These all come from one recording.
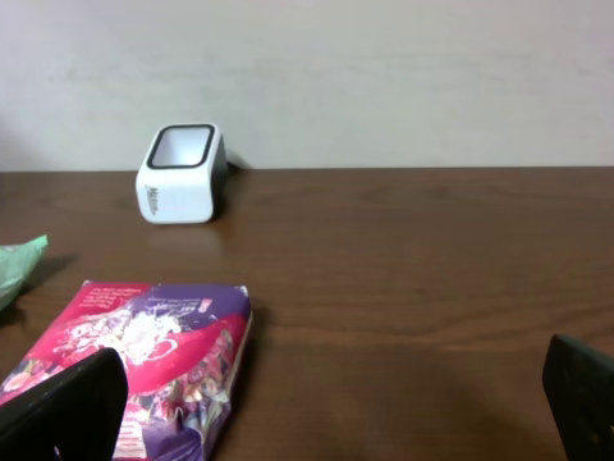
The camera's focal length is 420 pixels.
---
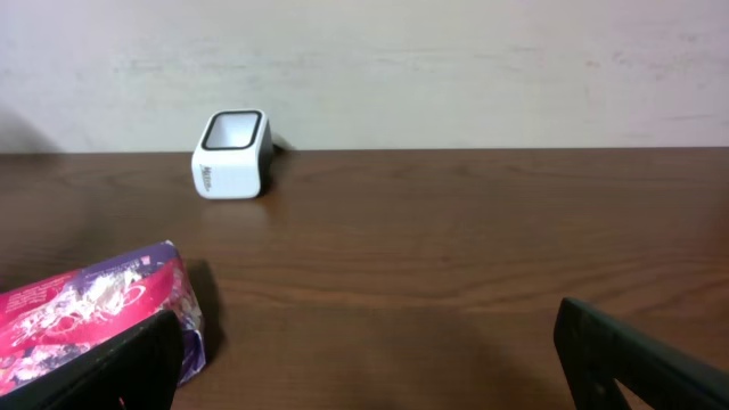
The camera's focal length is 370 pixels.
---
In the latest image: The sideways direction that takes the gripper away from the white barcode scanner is right.
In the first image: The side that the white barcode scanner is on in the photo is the left.
